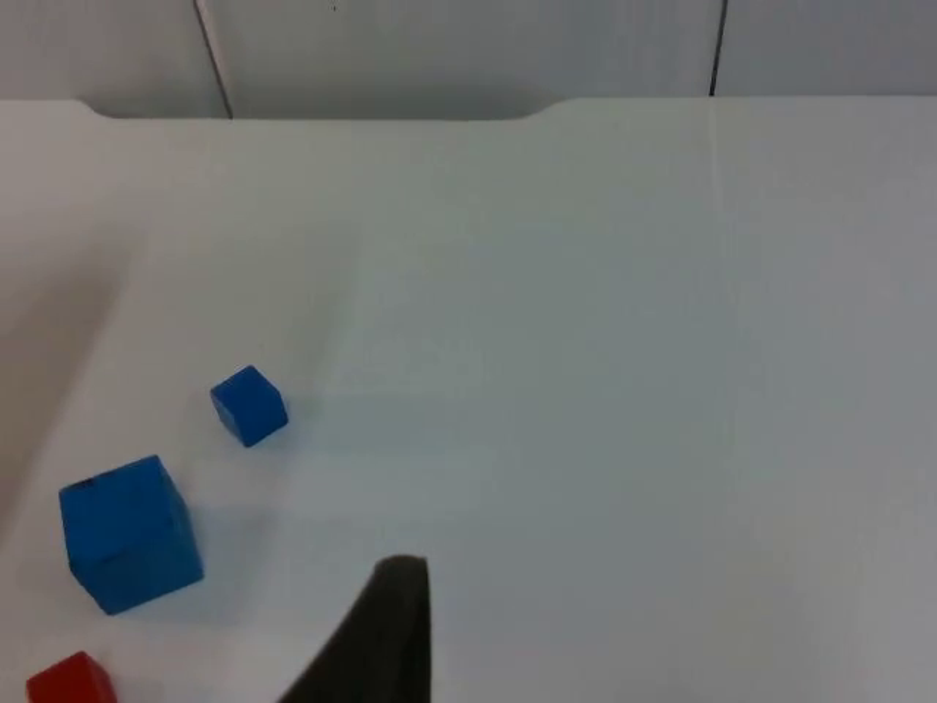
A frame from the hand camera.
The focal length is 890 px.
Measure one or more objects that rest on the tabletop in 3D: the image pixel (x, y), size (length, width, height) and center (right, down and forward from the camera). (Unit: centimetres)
1. blue cube: [129, 539], [5.4, 5.1, 4.9], [-16.7, 9.4, 45.1] cm
2. blue cube: [246, 403], [3.4, 3.0, 2.9], [-12.5, 3.5, 51.4] cm

